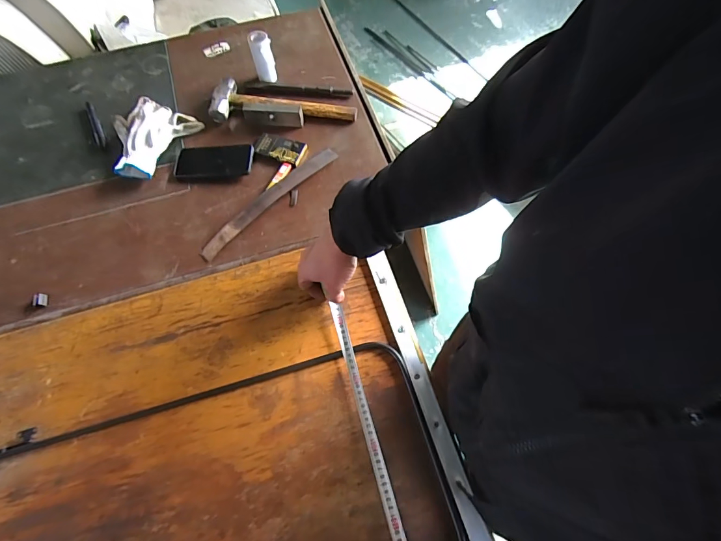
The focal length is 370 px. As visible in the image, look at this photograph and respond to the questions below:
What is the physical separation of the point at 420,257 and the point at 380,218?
87.1 cm

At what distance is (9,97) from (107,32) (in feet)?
1.142

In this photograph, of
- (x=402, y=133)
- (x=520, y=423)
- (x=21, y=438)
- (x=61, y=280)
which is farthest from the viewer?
(x=402, y=133)

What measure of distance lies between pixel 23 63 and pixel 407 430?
4.430 feet

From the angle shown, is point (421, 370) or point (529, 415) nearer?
point (529, 415)

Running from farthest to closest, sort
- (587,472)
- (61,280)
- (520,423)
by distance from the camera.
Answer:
1. (61,280)
2. (520,423)
3. (587,472)

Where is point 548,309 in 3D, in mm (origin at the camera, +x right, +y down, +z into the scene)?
(115, 24, 229)

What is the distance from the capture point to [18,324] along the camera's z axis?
643mm

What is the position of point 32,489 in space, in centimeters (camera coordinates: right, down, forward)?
(-47.5, 31.9, 54.4)

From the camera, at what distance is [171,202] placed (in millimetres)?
742

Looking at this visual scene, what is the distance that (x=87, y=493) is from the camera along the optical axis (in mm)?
543

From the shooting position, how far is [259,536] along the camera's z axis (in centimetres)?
52.1

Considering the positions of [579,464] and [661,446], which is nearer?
[661,446]

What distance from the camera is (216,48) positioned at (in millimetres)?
910

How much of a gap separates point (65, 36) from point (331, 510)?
142.4 centimetres

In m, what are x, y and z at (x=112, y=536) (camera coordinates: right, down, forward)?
(-0.345, 0.369, 0.521)

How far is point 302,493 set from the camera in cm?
53.8

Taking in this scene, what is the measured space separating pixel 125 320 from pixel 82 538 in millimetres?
312

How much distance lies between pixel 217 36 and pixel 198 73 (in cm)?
11.9

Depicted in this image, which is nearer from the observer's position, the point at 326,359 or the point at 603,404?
the point at 603,404

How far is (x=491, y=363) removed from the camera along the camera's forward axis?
28.2cm

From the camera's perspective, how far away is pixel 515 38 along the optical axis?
199.4 centimetres

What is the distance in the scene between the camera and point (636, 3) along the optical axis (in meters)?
0.189
